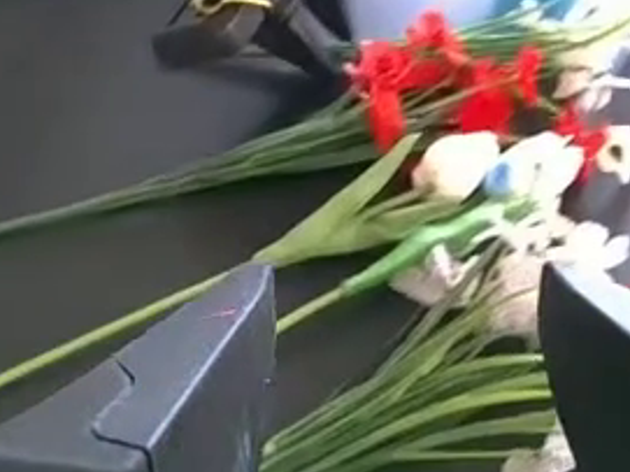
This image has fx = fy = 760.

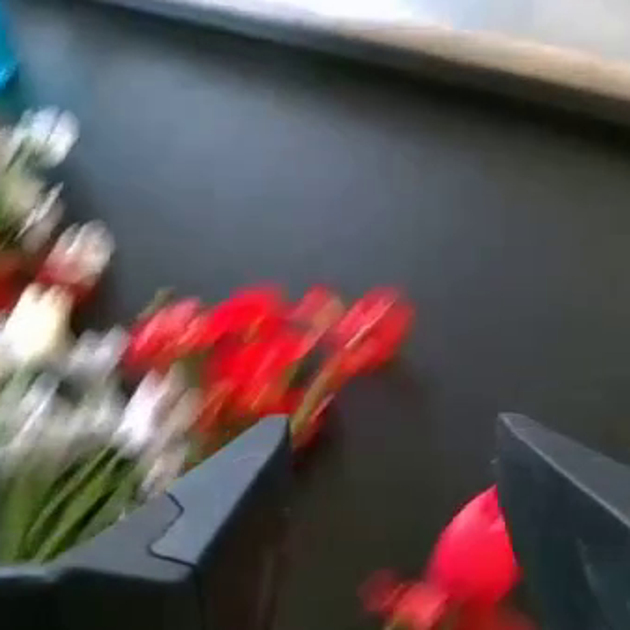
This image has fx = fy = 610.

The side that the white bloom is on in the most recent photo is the left.
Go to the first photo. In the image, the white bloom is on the right.
